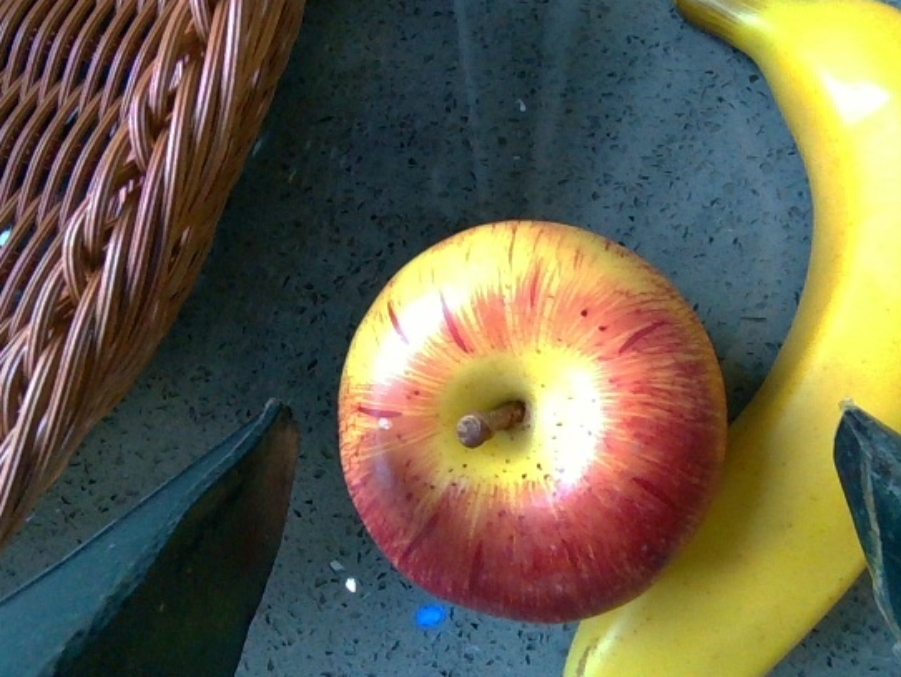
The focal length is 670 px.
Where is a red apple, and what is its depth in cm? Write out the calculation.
Location: (531, 403)
Edges: (493, 612), (570, 227)
Apparent span = √((570 − 493)² + (612 − 227)²) = 393 px
Real span ≈ 6.5 cm
Distance from the camera = focal length × real span ÷ apparent span = 670 × 6.5 ÷ 393 = 11.1 cm
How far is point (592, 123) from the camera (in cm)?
18.7
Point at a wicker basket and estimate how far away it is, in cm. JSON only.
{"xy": [137, 4], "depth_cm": 17.8}
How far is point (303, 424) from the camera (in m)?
0.174
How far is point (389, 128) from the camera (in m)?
0.189
